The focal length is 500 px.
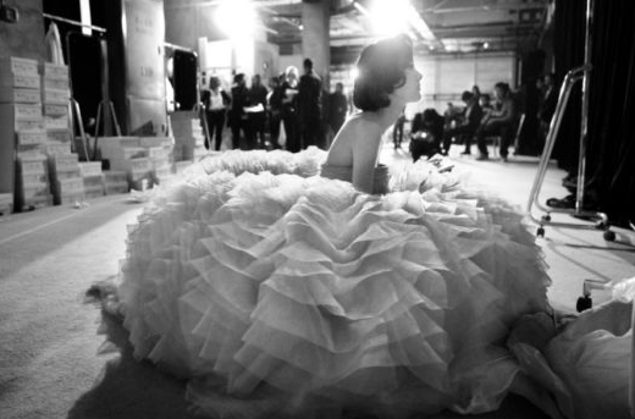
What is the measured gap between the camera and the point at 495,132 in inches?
375

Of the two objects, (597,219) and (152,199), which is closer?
(152,199)

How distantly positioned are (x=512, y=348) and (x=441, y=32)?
1701cm

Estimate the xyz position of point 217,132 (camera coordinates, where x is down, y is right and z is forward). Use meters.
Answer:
(-1.54, -1.99, 9.88)

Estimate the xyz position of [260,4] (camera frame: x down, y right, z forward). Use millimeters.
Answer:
(-5453, -1511, 13163)

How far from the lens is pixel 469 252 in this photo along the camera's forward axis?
144 centimetres

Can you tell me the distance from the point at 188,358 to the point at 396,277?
0.65 metres

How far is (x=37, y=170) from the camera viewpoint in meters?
4.68

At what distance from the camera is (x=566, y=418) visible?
1191mm

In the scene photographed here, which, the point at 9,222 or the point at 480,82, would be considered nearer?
the point at 9,222

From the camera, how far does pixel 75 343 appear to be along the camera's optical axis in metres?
1.73

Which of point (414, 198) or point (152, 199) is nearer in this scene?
point (414, 198)

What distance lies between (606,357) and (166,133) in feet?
23.5

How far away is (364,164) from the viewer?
182 cm

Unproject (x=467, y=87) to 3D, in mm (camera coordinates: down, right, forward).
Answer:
(-5140, 6292, 20882)

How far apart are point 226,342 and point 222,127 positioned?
29.9 ft

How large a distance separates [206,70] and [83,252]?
995 centimetres

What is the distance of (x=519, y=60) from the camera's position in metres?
19.2

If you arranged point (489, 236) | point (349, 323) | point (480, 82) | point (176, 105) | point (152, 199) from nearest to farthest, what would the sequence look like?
1. point (349, 323)
2. point (489, 236)
3. point (152, 199)
4. point (176, 105)
5. point (480, 82)

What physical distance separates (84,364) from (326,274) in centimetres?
87

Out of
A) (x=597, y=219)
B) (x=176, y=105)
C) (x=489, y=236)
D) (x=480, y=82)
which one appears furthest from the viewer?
(x=480, y=82)

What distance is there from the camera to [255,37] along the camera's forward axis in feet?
51.2

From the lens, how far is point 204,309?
1.35 metres
